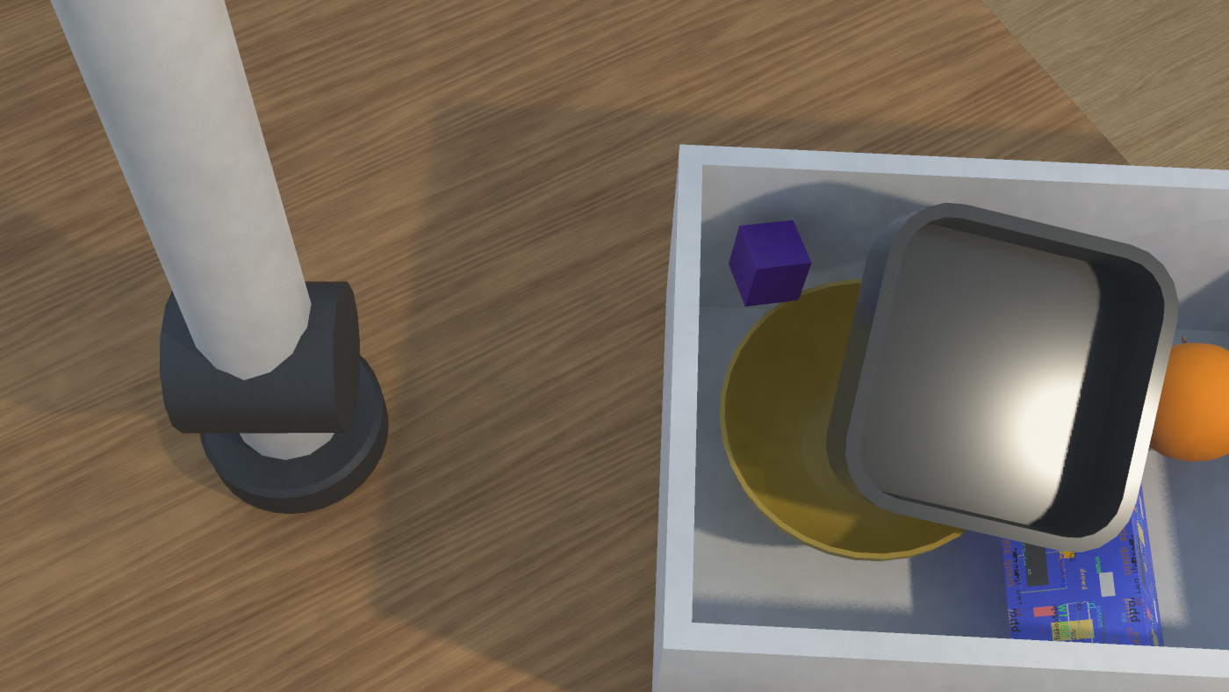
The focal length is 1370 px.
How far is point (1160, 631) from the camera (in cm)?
79.6
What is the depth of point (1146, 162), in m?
1.935
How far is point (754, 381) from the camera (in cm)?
85.5
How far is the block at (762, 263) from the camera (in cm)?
87.3
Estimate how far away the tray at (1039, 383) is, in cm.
72.8
